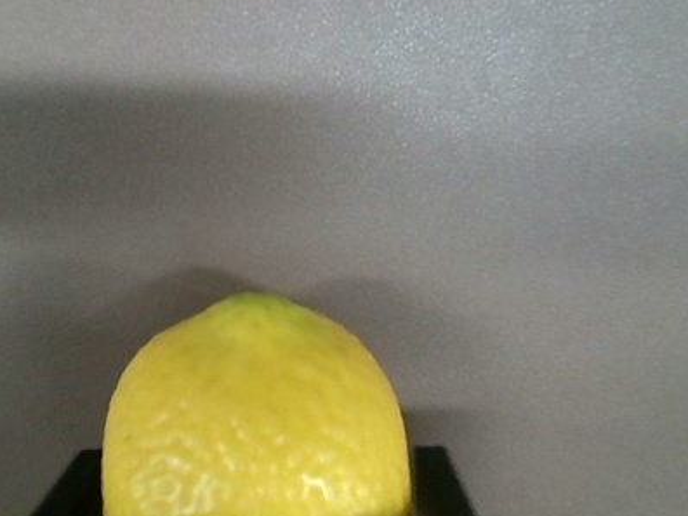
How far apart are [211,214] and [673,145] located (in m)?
0.105

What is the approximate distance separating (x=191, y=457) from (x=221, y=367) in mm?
16

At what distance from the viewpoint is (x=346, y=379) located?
0.127 meters

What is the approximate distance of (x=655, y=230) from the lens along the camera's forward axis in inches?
6.24

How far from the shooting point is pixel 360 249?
0.152 m

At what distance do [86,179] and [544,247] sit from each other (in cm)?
10.3

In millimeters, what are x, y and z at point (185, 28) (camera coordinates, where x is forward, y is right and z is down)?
(136, -33, -48)

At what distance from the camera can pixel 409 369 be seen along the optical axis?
0.160 metres

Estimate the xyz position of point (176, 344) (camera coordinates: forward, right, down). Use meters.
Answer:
(0.128, -0.032, 0.016)

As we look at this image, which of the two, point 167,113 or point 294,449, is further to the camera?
point 167,113

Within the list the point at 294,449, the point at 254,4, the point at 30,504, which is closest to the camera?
the point at 294,449

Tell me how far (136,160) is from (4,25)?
0.038 metres

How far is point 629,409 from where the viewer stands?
169mm

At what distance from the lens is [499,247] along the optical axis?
0.509 feet

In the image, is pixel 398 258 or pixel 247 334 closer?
pixel 247 334

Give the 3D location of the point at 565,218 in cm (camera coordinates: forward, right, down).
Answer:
(15.5, 5.0, -0.9)

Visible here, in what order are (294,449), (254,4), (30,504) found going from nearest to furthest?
1. (294,449)
2. (254,4)
3. (30,504)

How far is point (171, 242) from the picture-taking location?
146 mm

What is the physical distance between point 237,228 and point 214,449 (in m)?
0.051

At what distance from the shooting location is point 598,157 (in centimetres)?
15.3

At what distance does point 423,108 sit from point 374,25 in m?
0.021

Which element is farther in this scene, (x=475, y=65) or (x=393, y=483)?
(x=475, y=65)

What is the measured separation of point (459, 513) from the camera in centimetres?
12.7
